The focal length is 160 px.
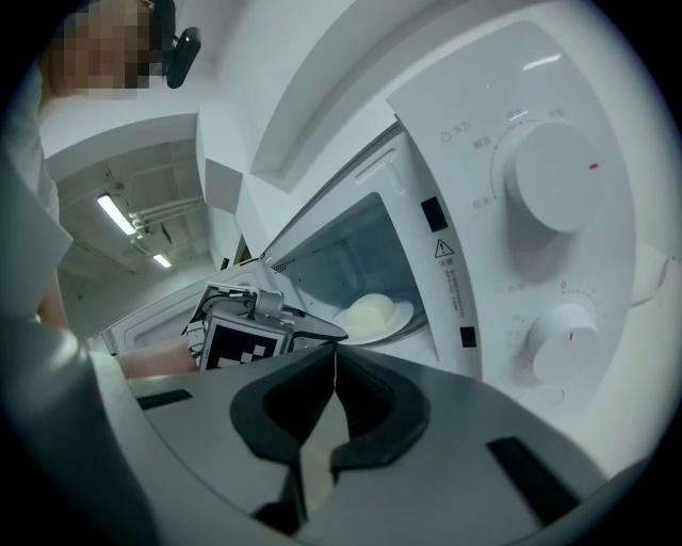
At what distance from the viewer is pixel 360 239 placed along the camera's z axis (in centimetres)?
47.4

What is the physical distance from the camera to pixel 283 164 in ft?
2.333

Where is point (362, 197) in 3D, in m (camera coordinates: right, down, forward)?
(0.021, -0.059, 0.130)

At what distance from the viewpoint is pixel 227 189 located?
2.409 ft

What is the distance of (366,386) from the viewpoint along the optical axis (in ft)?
0.237

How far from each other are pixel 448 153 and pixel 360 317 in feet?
0.780

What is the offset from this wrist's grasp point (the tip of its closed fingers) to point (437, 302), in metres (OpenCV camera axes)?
(0.087, -0.024, 0.011)

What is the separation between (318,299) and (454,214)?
38.0 cm

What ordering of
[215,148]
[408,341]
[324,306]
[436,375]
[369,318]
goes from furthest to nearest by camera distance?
1. [215,148]
2. [324,306]
3. [369,318]
4. [408,341]
5. [436,375]

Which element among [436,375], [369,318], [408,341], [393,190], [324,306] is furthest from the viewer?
[324,306]

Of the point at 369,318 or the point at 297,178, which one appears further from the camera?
the point at 297,178

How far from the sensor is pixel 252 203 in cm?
67.0

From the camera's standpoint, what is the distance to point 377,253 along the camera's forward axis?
0.455 meters

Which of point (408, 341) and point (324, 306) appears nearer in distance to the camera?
point (408, 341)

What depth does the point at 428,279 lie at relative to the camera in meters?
0.117

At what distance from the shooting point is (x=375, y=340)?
0.210 m

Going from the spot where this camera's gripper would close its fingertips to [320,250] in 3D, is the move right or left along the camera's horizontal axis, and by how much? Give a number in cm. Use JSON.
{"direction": "left", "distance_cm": 4.3}

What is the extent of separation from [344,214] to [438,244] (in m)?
0.091

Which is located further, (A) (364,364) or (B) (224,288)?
(B) (224,288)

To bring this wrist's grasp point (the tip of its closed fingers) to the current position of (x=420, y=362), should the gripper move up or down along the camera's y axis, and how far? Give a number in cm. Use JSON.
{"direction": "down", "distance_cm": 5.4}

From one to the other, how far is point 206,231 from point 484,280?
4.879 meters

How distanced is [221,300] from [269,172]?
0.784 m

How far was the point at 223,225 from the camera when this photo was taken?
165.7 cm

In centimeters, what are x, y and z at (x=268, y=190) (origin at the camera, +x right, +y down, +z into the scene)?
(-33.9, -36.6, 69.8)

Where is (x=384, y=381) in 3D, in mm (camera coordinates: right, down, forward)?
(21, 52, 62)

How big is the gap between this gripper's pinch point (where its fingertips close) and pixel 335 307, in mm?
320

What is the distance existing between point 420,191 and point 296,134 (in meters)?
0.724
